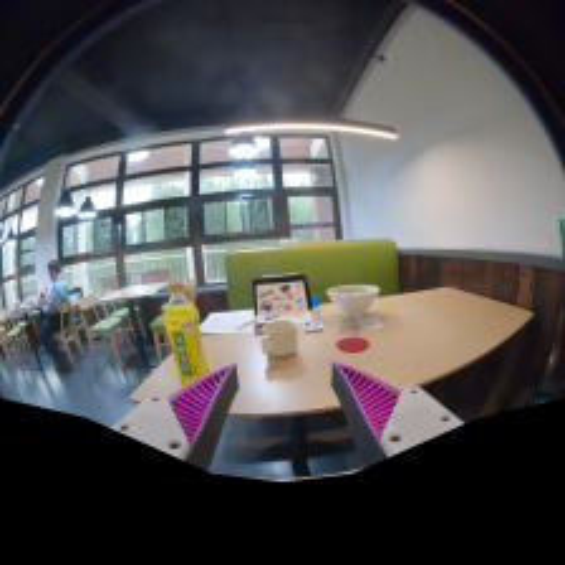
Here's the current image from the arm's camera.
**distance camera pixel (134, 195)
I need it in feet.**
Approximately 8.9 ft

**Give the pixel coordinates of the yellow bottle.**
(185, 339)

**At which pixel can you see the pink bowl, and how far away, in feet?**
Not visible

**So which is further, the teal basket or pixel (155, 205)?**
Not in the image

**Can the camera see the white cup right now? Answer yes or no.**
Yes

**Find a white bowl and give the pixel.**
(351, 301)

